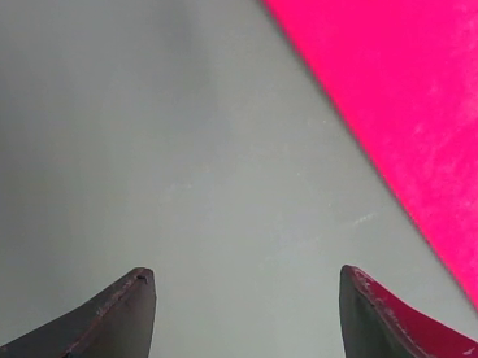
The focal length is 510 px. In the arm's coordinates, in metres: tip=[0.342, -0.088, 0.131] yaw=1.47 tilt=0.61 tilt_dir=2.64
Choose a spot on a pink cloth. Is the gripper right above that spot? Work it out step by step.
Pink cloth: pixel (461, 29)
Going straight down, the gripper lands at: (187, 183)
Error right in the picture ~ 0.144 m
Error up in the picture ~ 0.074 m
Picture right, in the arm's axes = (cos(yaw), sin(yaw)) = (cos(1.47), sin(1.47)) = (0.101, 0.995)
Picture up, in the arm's axes = (-sin(yaw), cos(yaw)) = (-0.995, 0.101)
Move = error right * picture right + error up * picture up = 0.144 * (0.101, 0.995) + 0.074 * (-0.995, 0.101) = (-0.059, 0.151) m
New position = tip + move = (0.342, -0.088) + (-0.059, 0.151) = (0.283, 0.063) m
Distance to move = sqrt((-0.059)**2 + 0.151**2) = 0.162 m
Lined up (within 0.02 m)? 0.162 >= 0.02, so no
